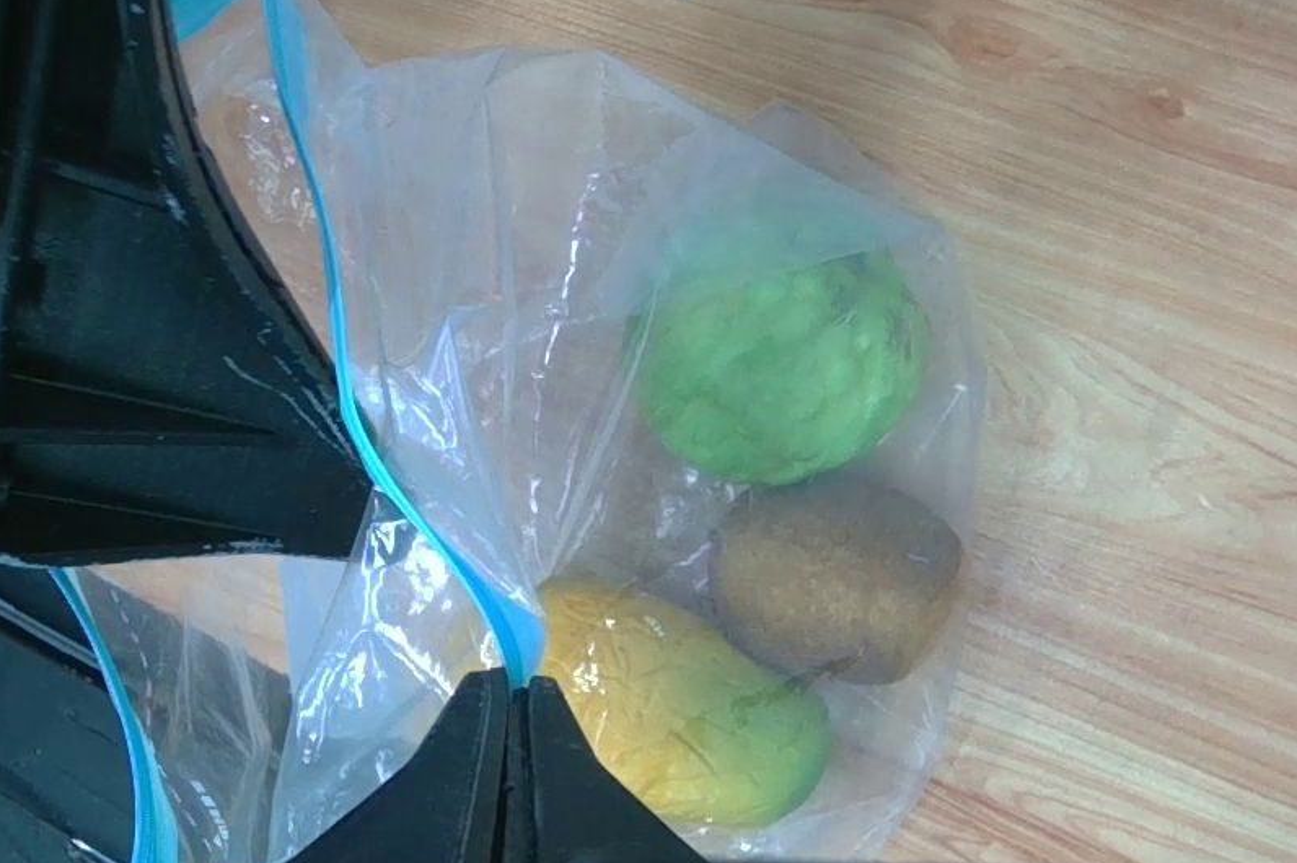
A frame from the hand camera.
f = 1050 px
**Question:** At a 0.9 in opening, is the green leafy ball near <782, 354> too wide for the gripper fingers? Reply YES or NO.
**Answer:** YES

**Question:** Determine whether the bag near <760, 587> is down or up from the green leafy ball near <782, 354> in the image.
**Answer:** down

